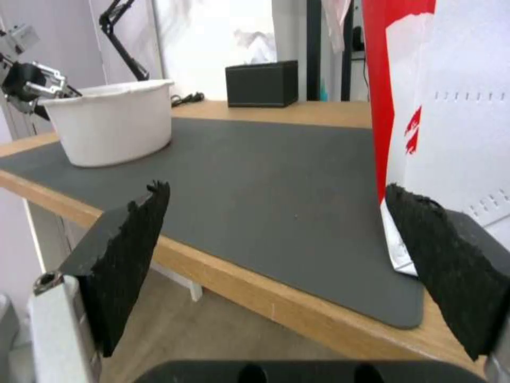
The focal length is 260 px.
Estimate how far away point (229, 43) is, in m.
0.942
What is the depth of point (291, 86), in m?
0.807
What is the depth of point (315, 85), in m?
0.956
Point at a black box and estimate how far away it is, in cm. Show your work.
Position in the image: (255, 84)
Edges: (226, 88), (297, 82)
Size in the image = √((297 − 226)² + (88 − 82)²) = 71 px
Physical size ≈ 22.7 cm
Distance = focal length × physical size / size in the image = 260 × 22.7 / 71 = 83.1 cm
